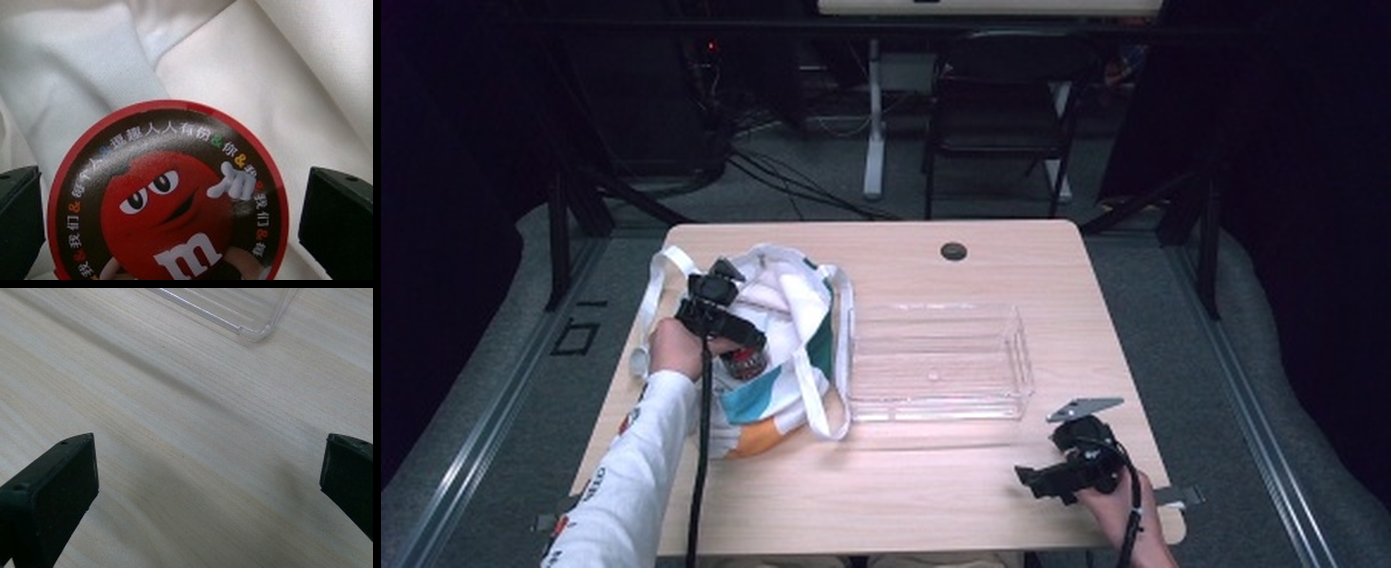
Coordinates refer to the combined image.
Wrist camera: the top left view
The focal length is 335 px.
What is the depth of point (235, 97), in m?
0.161
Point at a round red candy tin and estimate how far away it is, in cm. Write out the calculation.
Position in the image: (168, 237)
Endpoints: (48, 220), (287, 220)
Size in pixels = 287 − 48 = 239 px
Real size ≈ 6.2 cm
Distance from the camera = focal length × real size ÷ size in pixels = 335 × 6.2 ÷ 239 = 8.7 cm
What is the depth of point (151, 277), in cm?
8.6
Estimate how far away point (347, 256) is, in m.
0.082
